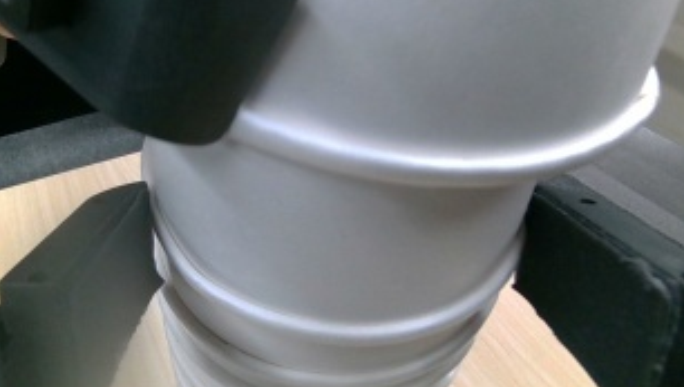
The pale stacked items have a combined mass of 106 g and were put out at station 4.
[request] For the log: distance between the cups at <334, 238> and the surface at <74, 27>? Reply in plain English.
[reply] Roughly 1.6 inches.
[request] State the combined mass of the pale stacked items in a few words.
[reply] 106 g
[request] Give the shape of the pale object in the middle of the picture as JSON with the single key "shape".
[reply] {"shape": "cylindrical"}
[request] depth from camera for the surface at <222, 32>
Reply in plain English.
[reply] Looks like 1.9 inches.
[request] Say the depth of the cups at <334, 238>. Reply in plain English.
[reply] 2.6 inches from the camera.
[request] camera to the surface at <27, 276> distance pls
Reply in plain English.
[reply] It's about 2.4 inches away.
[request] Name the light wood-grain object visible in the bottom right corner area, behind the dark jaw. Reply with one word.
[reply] Table
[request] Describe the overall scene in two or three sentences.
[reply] A close-up view shows pale, smooth, rounded pieces with raised rims, one above another. Dark gripper parts surround them on the left, right and upper left. A light wood-grain surface is visible underneath.
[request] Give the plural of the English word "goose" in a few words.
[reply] Geese
